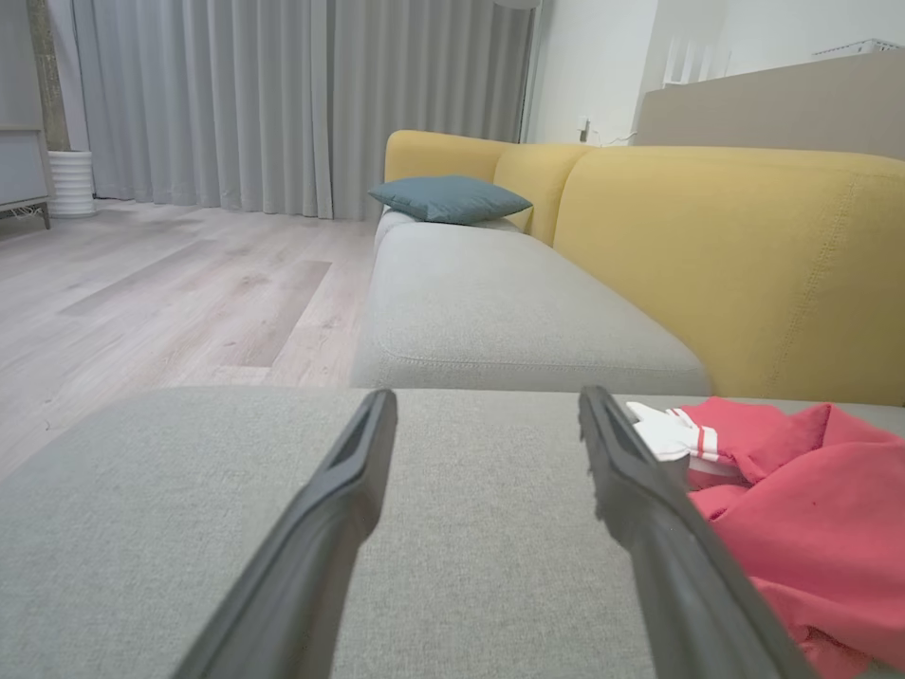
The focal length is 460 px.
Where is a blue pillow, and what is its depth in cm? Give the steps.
Position in the image: (457, 200)
Endpoints: (377, 200), (526, 200)
Apparent span = 526 − 377 = 149 px
Real span ≈ 58.6 cm
Distance from the camera = focal length × real span ÷ apparent span = 460 × 58.6 ÷ 149 = 180.9 cm
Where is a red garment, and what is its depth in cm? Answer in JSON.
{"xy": [837, 534], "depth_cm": 24.4}
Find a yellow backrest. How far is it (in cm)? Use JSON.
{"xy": [790, 254], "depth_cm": 65.6}
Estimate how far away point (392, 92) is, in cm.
332.7
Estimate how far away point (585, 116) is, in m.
2.25
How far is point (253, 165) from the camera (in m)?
3.35
